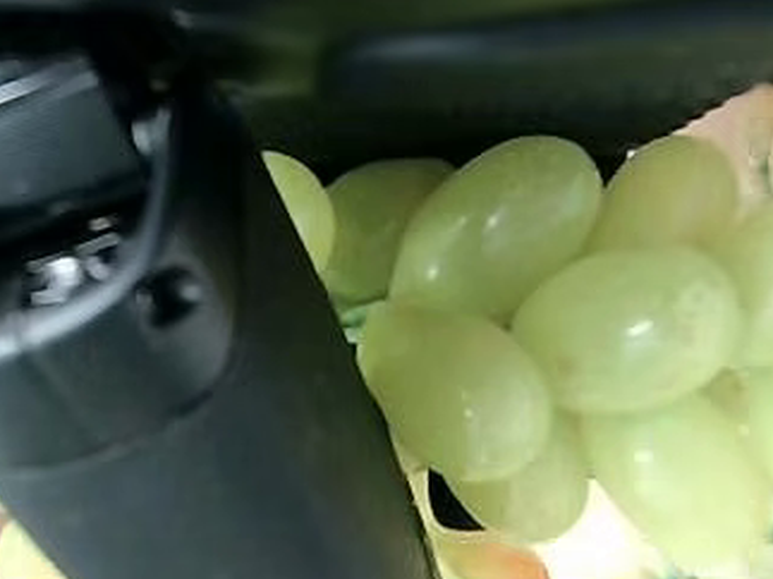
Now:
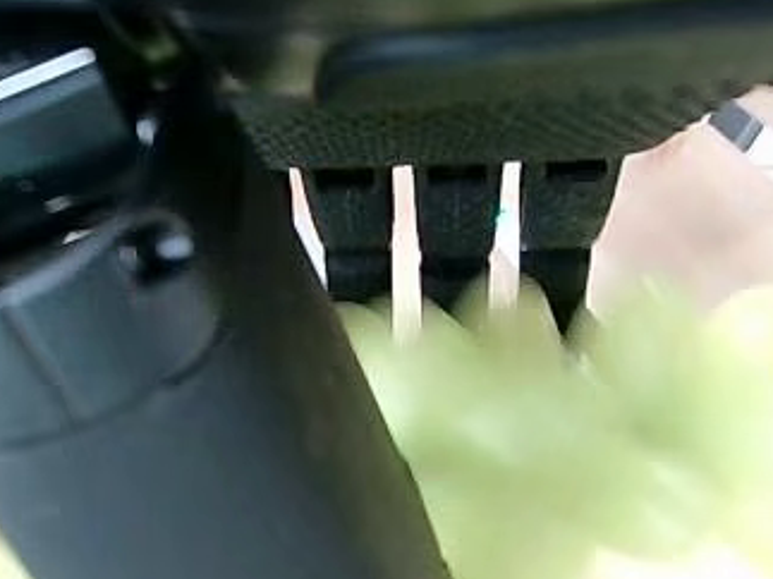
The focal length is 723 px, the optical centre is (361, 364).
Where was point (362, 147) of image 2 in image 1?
on the gripper
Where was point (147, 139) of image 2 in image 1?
on the gripper
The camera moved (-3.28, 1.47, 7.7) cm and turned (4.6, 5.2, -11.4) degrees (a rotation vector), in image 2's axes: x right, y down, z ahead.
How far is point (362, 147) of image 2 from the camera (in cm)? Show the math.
Match in image 1: it moves with the camera, so can't triangulate
Depth by eye ≈ 7.3 cm
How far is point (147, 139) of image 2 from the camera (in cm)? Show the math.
Match in image 1: it moves with the camera, so can't triangulate
Depth by eye ≈ 5.1 cm
